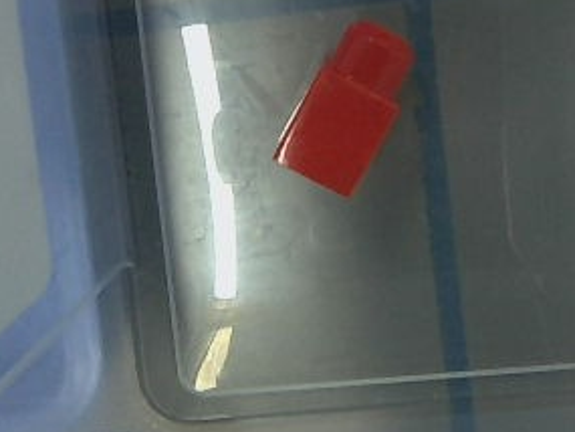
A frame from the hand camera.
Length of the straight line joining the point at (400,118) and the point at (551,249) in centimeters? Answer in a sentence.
From the point at (400,118) to the point at (551,249) it is 7.9 cm.
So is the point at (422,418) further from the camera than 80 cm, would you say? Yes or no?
no
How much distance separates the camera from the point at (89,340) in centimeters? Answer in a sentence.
The distance from the camera to the point at (89,340) is 34.2 cm.
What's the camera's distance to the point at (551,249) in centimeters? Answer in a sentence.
The point at (551,249) lies at roughly 36.3 cm from the camera.
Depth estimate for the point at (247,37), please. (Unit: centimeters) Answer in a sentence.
The distance from the camera to the point at (247,37) is 34.6 cm.
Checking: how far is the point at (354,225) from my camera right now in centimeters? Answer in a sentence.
The distance between the lens and the point at (354,225) is 36.5 cm.
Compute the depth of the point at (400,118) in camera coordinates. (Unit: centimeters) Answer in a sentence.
The z-distance from the camera to the point at (400,118) is 35.2 cm.
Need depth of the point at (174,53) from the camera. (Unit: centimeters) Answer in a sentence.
The point at (174,53) appears at a camera distance of 34.9 cm.
